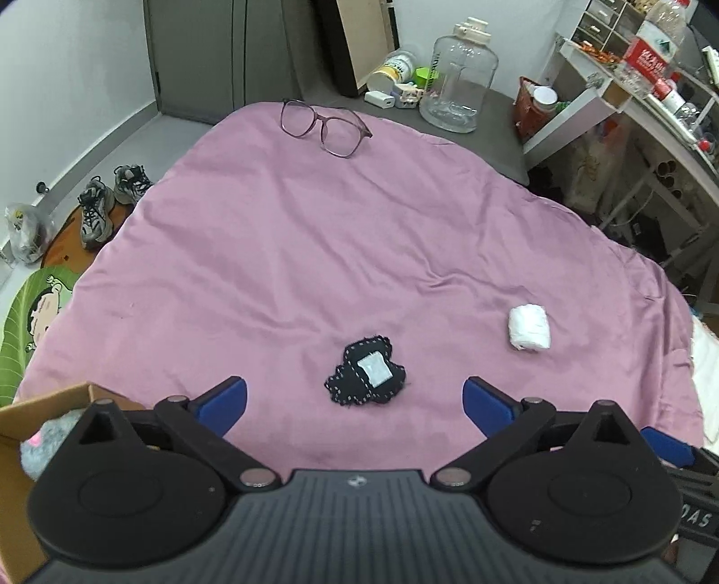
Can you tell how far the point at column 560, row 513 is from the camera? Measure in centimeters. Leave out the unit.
4.3
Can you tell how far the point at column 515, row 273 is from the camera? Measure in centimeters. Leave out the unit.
35.9
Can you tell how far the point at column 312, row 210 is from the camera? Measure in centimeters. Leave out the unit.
35.2
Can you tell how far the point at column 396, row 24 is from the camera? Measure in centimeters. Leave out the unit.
67.4
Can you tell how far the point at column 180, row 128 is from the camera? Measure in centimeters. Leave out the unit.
112.4
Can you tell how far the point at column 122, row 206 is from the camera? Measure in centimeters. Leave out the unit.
87.5
